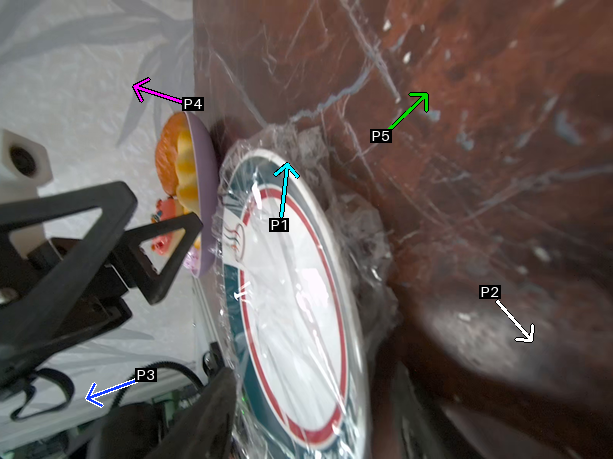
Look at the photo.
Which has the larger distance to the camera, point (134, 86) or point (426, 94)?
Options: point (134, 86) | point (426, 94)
point (134, 86)

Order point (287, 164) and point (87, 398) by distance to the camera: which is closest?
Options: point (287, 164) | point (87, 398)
point (287, 164)

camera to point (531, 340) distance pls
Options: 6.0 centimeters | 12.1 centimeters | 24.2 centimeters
6.0 centimeters

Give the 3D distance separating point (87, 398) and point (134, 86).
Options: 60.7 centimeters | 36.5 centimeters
60.7 centimeters

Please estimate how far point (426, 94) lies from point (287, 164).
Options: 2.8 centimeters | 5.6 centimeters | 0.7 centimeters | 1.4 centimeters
5.6 centimeters

